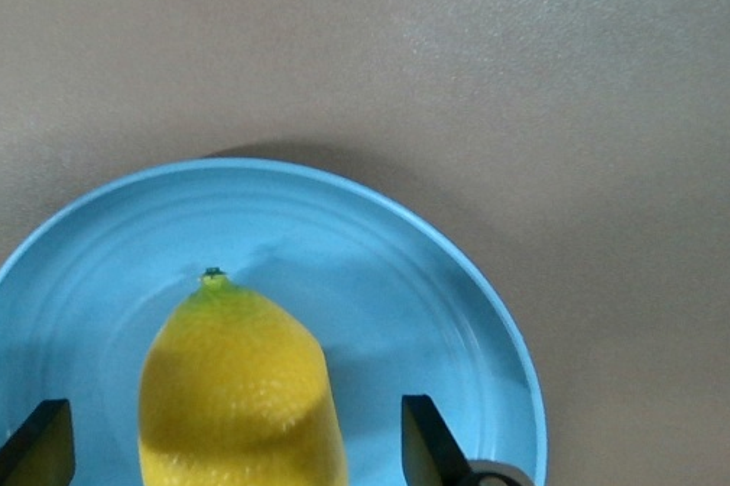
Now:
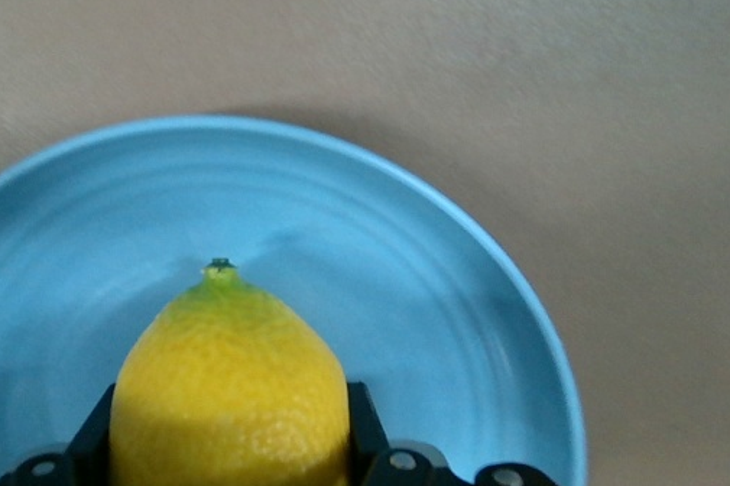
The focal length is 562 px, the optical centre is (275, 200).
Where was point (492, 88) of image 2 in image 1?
[465, 122]
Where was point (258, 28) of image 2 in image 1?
[266, 78]
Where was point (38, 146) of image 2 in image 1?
[89, 180]
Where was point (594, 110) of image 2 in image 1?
[555, 138]
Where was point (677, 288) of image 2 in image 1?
[635, 289]
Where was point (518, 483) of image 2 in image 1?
on the gripper
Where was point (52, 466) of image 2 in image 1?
on the gripper
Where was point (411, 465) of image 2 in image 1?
on the gripper
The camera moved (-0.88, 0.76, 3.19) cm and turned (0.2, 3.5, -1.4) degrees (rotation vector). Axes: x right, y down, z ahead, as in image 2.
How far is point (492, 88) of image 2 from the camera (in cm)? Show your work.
Match in image 1: (465, 122)
Lens distortion: small
Corrected for the turn = (465, 122) rotated by (-0.2, -3.5, 1.4) degrees = (429, 130)
Parallax in x = 429 - 492 = -63 px
Pixels from centre = 429 - 275 = 154 px
Depth = (focal length · move right - pixels from centre · move ahead) / parallax = (562 · (-0.88) - 154 · 3.19) / (-63) = (-494.56 - 491.26) / (-63) = -985.82 / (-63) = 15.6 cm
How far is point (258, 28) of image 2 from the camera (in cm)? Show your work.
Match in image 1: (266, 78)
Lens distortion: small
Corrected for the turn = (266, 78) rotated by (-0.2, -3.5, 1.4) degrees = (235, 79)
Parallax in y = 79 - 28 = 51 px
Pixels from centre = 79 - 200 = -121 px
Depth = (focal length · move down - pixels from centre · move ahead) / parallax = (562 · 0.76 - (-121) · 3.19) / 51 = (427.12 - (-385.99)) / 51 = 813.11 / 51 = 15.9 cm
